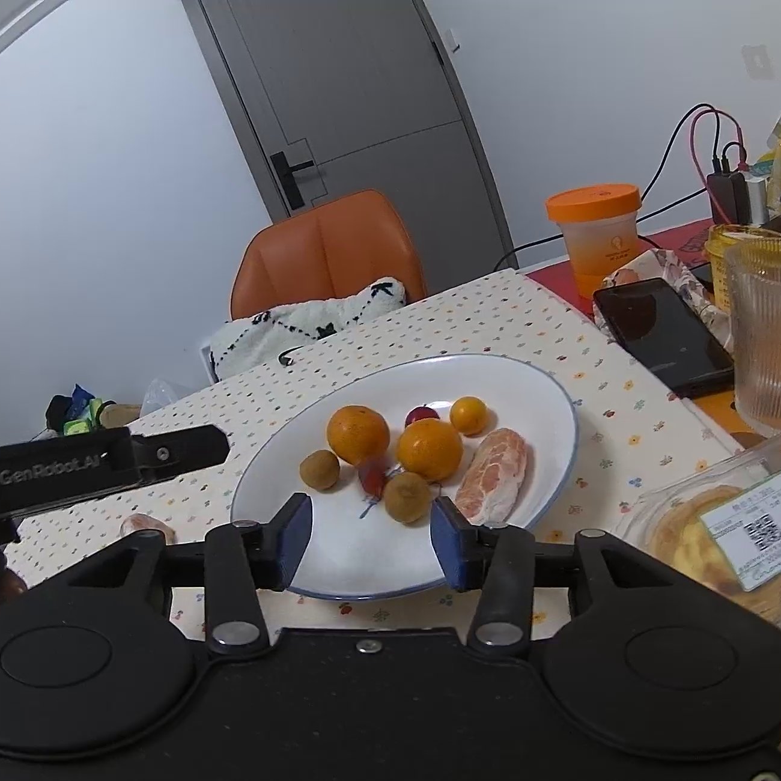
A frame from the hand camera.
> With the white plate at x=371, y=557 as the goal, is the required motion of the black phone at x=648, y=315 to the left or to the right in the image?
A: right
B: left
B
> From this view, does the big orange at x=357, y=432 appear wider than 0.02 m?
A: Yes
B: No
A
> Looking at this image, is the big orange at x=357, y=432 placed to the right or the left of the black phone?
A: right
B: left
B
> Measured from the big orange at x=357, y=432, is the white plate at x=371, y=557 up or down in the camera frame?
A: down
B: up
A
> Against the white plate at x=371, y=557, is the black phone down or up in the picture?
A: down
B: up
B
